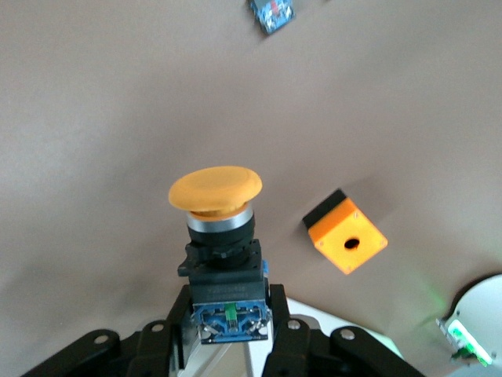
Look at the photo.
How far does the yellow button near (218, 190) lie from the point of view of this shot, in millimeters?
From the viewpoint of this photo, the yellow button near (218, 190) is 124 mm away.
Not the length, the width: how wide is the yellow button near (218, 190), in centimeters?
Width-wise, the yellow button near (218, 190) comes in at 3.9 cm.
